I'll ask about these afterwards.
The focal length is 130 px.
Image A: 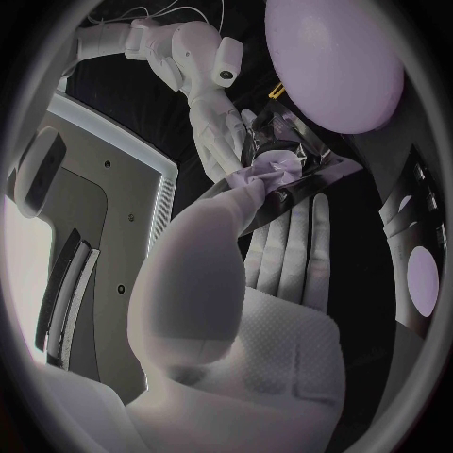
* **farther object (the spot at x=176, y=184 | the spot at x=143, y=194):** The spot at x=176, y=184
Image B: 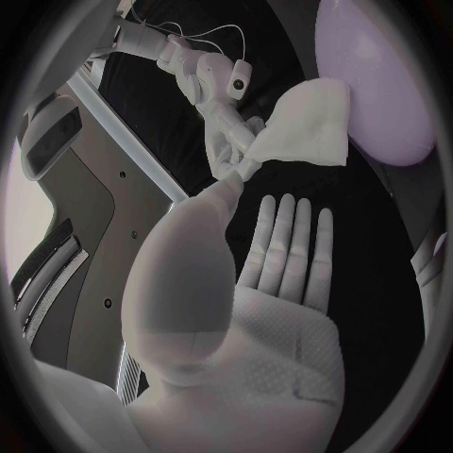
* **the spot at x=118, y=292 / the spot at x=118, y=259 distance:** 0.23 meters
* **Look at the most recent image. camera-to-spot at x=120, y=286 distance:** 0.80 meters
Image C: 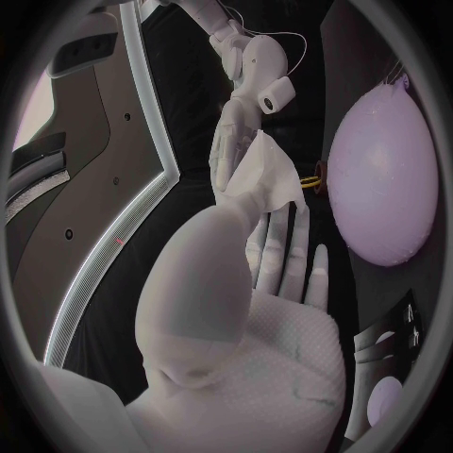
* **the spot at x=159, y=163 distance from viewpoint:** 1.32 meters
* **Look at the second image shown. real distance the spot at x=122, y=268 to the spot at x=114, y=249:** 0.15 meters
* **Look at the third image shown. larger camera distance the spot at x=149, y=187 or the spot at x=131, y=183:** The spot at x=149, y=187
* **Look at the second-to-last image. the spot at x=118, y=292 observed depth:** 0.77 meters
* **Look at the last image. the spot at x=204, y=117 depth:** 1.08 meters
